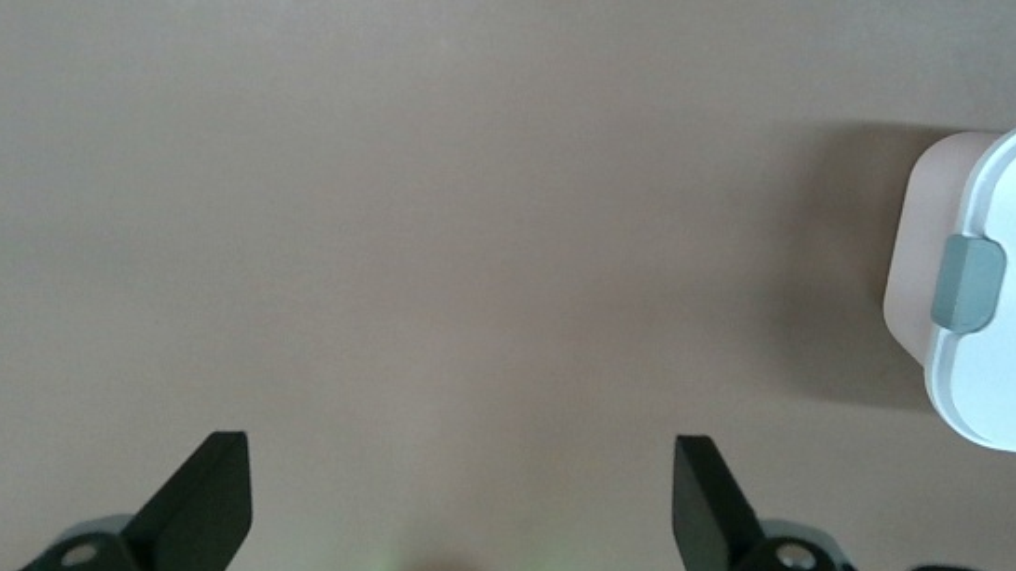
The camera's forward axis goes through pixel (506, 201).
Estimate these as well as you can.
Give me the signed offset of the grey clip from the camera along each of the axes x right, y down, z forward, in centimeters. (31.0, 5.5, 47.7)
